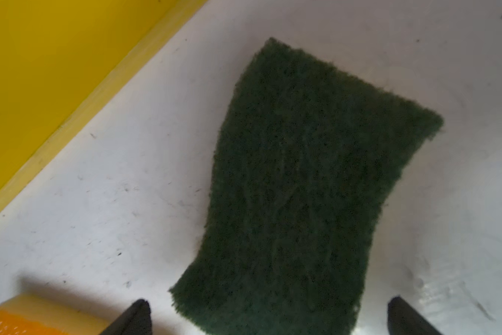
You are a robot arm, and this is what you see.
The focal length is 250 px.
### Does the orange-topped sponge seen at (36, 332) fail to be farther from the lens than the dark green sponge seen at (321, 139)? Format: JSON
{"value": "no"}

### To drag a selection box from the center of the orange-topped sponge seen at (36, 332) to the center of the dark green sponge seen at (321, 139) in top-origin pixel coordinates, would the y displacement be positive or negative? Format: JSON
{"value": "negative"}

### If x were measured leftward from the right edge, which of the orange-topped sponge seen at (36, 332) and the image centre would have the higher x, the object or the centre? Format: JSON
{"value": "the object"}

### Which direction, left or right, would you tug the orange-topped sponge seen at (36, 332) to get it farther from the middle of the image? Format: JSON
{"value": "left"}

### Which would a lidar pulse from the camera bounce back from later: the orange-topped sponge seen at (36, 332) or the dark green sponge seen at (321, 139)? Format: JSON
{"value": "the orange-topped sponge"}

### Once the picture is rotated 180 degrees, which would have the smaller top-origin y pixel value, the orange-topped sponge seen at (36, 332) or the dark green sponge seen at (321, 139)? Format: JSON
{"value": "the orange-topped sponge"}

